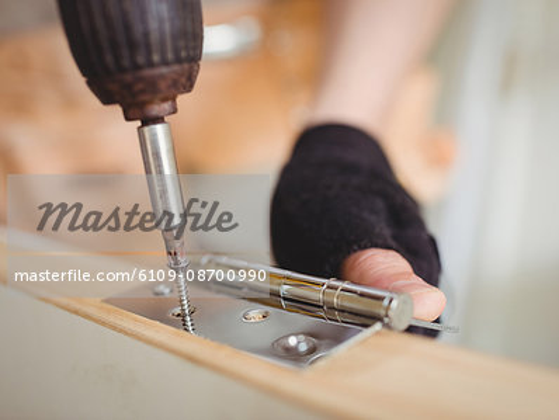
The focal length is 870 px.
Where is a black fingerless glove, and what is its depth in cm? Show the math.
Position in the image: (344, 207)
Opposite edges: (283, 170), (440, 266)
Size in pixels = sqrt((440 - 283)**2 + (266 - 170)**2) = 184 px
True size ~ 7.5 cm
Distance = focal length * true size / size in pixels = 870 * 7.5 / 184 = 35.5 cm
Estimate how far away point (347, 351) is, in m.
0.25
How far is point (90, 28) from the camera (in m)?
0.25
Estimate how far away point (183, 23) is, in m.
0.26
